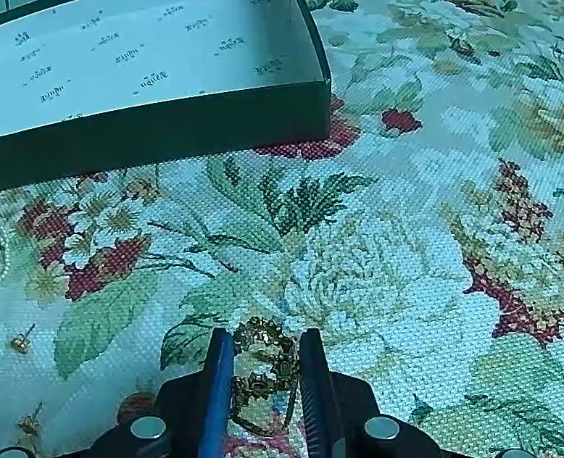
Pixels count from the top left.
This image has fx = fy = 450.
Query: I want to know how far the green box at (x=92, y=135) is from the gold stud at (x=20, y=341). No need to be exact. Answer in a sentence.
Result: From the green box at (x=92, y=135) to the gold stud at (x=20, y=341) it is 10 cm.
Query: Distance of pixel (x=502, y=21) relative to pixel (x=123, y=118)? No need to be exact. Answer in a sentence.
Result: Between pixel (x=123, y=118) and pixel (x=502, y=21), the distance is 31 cm.
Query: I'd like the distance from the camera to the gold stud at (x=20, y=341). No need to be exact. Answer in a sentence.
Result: In camera coordinates, the gold stud at (x=20, y=341) has a depth of 16 cm.
